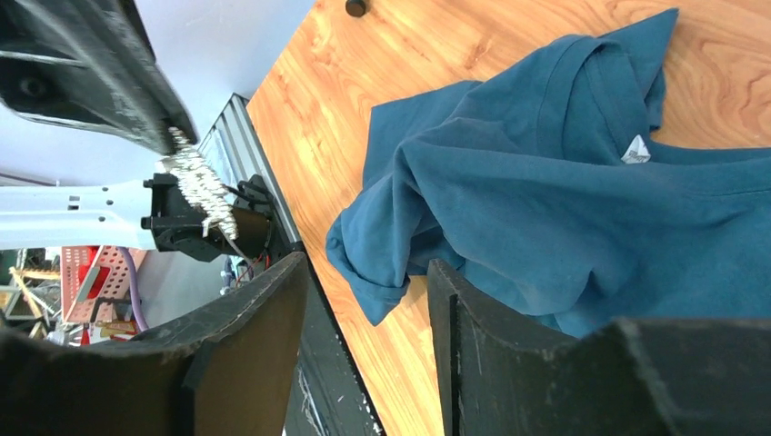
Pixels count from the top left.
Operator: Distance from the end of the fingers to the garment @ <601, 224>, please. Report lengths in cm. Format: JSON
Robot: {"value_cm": 17.5}
